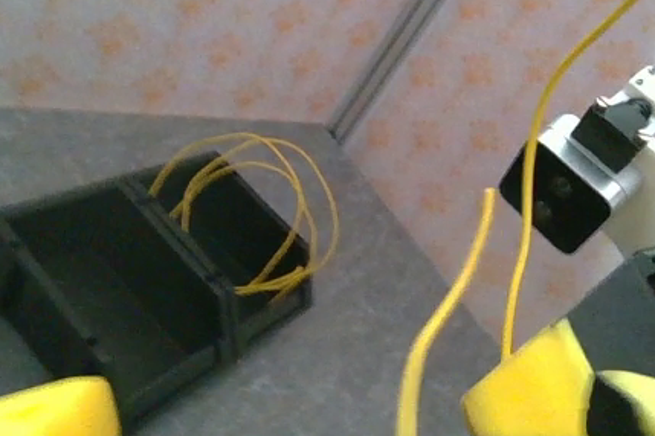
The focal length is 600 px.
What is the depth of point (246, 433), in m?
0.488
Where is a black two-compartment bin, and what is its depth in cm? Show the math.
Pixel: (95, 273)
Opposite edges: (26, 344), (253, 190)
Size in pixels = √((253 − 26)² + (344 − 190)²) = 274 px
True size ≈ 24.0 cm
Distance from the camera = focal length × true size / size in pixels = 600 × 24.0 / 274 = 52.6 cm
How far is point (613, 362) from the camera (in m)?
0.163
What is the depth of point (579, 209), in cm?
22.1
